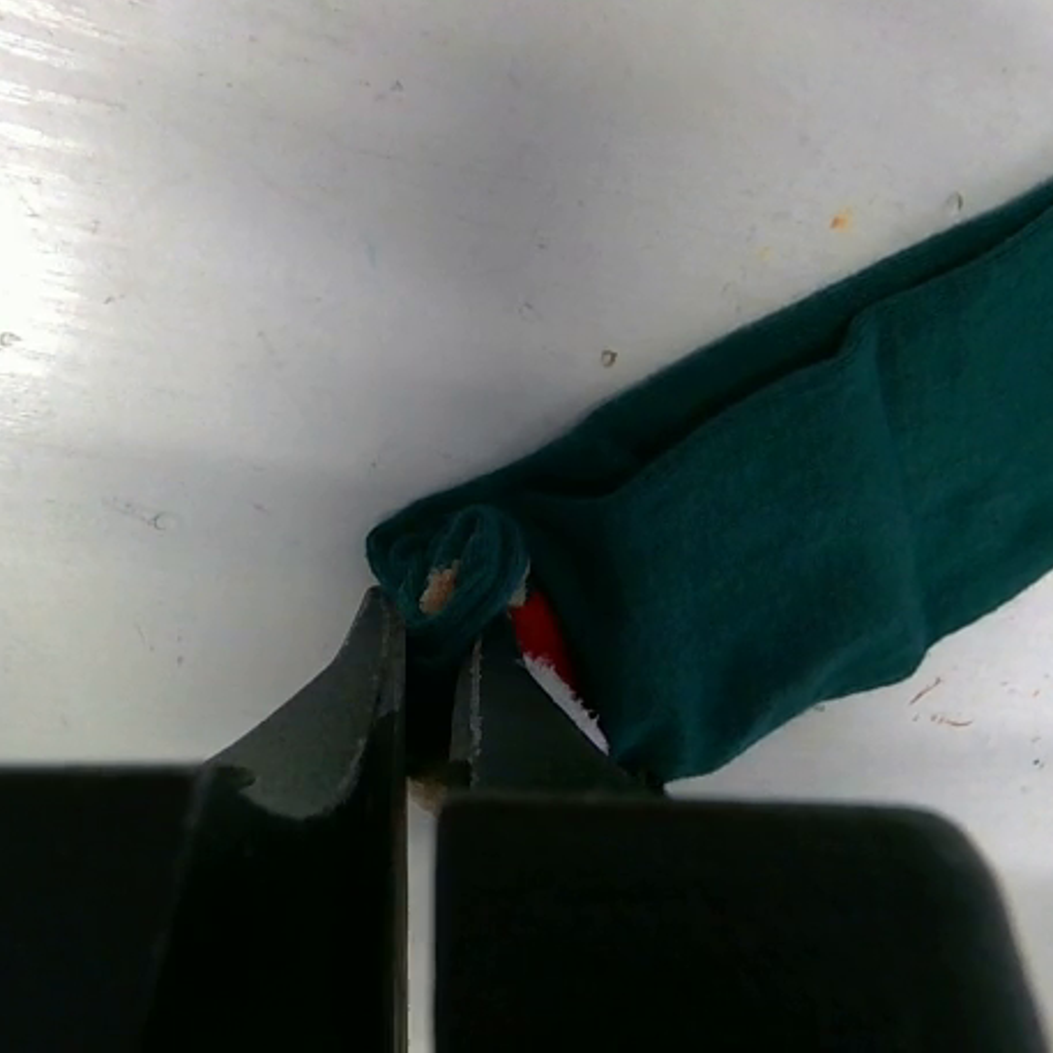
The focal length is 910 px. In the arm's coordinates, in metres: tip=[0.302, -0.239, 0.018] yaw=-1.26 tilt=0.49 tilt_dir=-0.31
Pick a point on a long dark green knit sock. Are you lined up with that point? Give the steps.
Long dark green knit sock: at (752, 540)
Spot straight below the gripper: (433, 578)
Offset right in the picture ≈ 0.058 m
Offset up in the picture ≈ 0.003 m
Picture right, in the arm's axes = (cos(yaw), sin(yaw)) = (cos(-1.26), sin(-1.26)) = (0.306, -0.952)
Picture up, in the arm's axes = (-sin(yaw), cos(yaw)) = (0.952, 0.306)
Move = offset right × picture right + offset up × picture up = 0.058 × (0.306, -0.952) + 0.003 × (0.952, 0.306) = (0.021, -0.054) m
New position = tip + move = (0.302, -0.239) + (0.021, -0.054) = (0.323, -0.293) m
Length of the move = √(0.021² + (-0.054)²) = 0.058 m
Lined up (within 0.02 m)? 0.058 ≥ 0.02, so no
